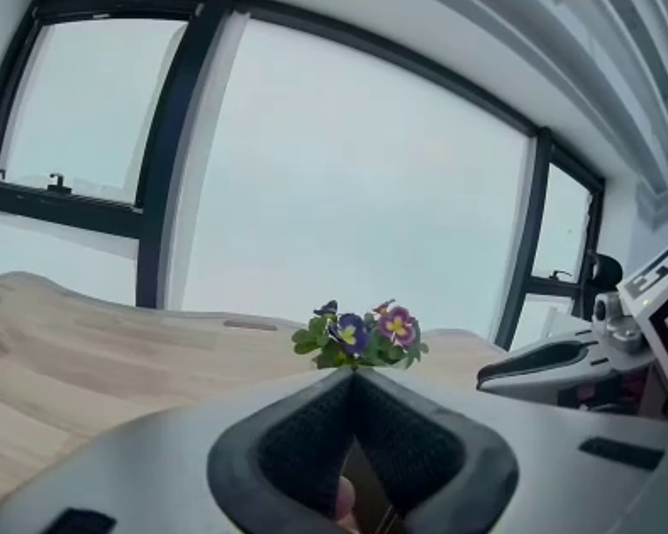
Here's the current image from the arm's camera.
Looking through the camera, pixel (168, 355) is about 37.9 centimetres away.
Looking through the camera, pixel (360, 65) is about 82.6 centimetres away.
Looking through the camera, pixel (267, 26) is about 71.0 centimetres away.
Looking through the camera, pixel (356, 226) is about 96.6 centimetres away.
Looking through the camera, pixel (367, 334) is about 33.4 centimetres away.
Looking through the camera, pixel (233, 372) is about 38.6 centimetres away.
